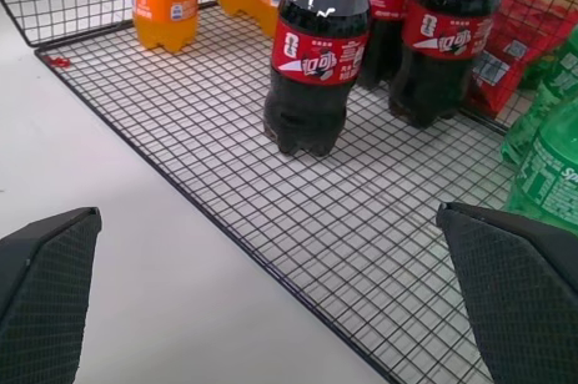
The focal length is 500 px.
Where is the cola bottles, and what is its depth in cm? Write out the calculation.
Position in the image: (321, 35)
Endpoints: (275, 29), (366, 41)
Apparent span = sqrt((366 - 275)^2 + (41 - 29)^2) = 92 px
Real span: about 5.8 cm
Distance from the camera = focal length * real span / apparent span = 500 * 5.8 / 92 = 31.5 cm
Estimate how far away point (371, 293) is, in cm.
27.6
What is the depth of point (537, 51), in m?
0.400
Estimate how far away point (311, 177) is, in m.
0.351
